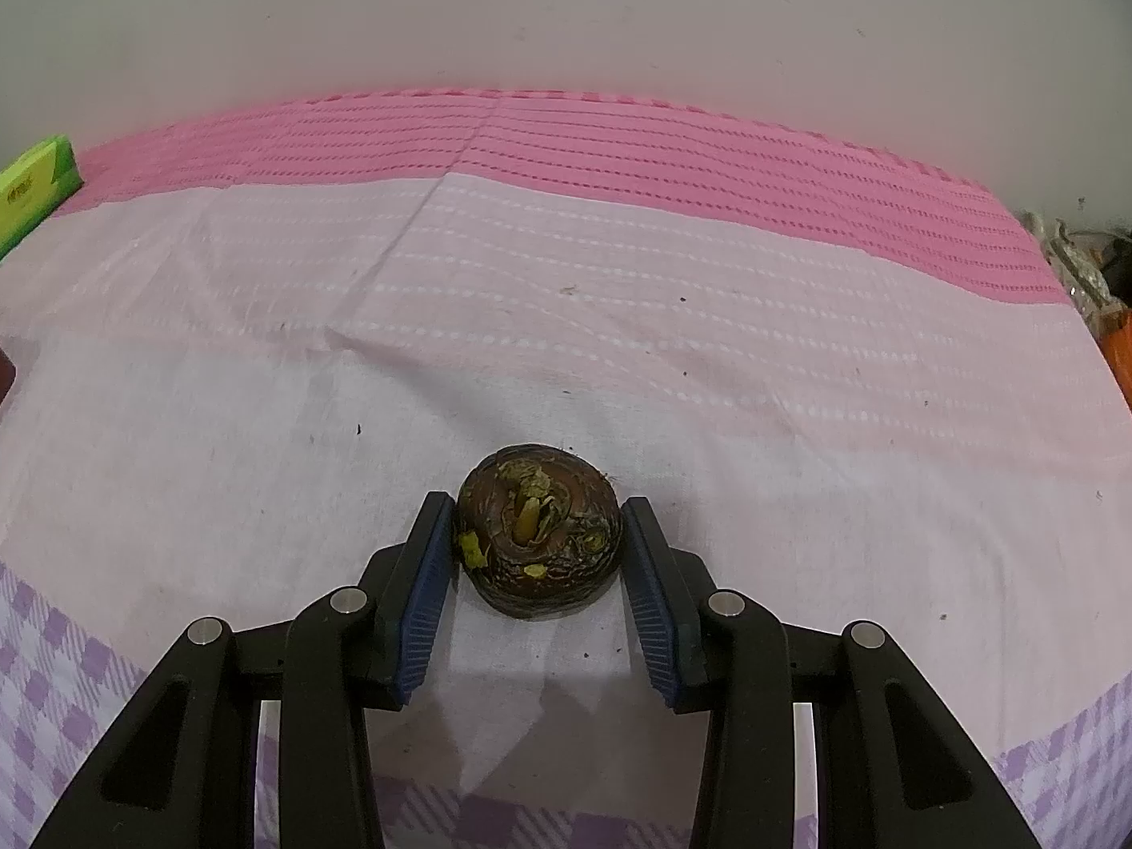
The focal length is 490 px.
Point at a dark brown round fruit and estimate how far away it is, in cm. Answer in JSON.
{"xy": [539, 519], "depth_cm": 10.3}
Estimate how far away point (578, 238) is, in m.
0.21
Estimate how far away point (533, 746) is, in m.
0.09
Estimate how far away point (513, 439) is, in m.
0.14
